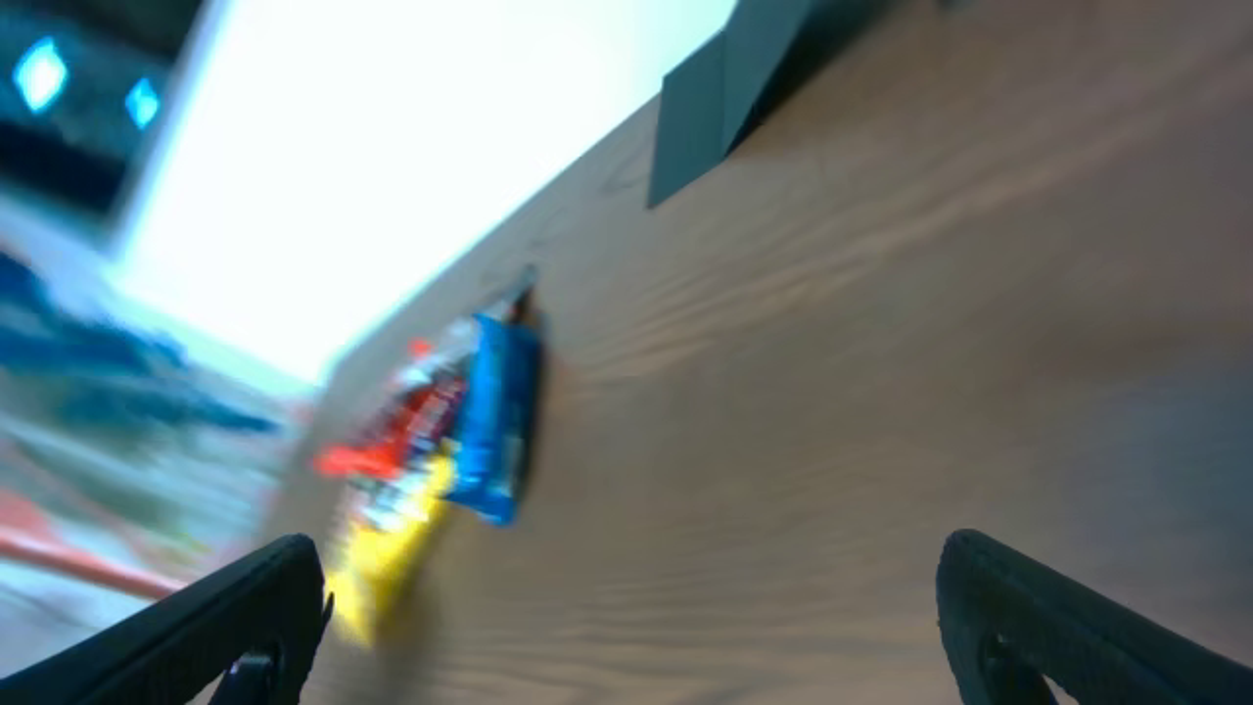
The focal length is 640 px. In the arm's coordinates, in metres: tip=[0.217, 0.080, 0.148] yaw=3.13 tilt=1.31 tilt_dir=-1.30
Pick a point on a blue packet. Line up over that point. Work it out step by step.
Blue packet: pixel (502, 378)
Where the gripper would land: below the picture
Offset right in the picture ≈ -0.252 m
Offset up in the picture ≈ 0.266 m
Picture right, in the arm's axes = (cos(yaw), sin(yaw)) = (cos(3.13), sin(3.13)) = (-1.000, 0.012)
Picture up, in the arm's axes = (-sin(yaw), cos(yaw)) = (-0.012, -1.000)
Move = offset right × picture right + offset up × picture up = -0.252 × (-1.000, 0.012) + 0.266 × (-0.012, -1.000) = (0.249, -0.269) m
Target = tip + move = (0.217, 0.080) + (0.249, -0.269) = (0.466, -0.189) m
Length of the move = √(0.249² + (-0.269)²) = 0.367 m
Lined up before the move (within 0.02 m)? 0.367 ≥ 0.02, so no
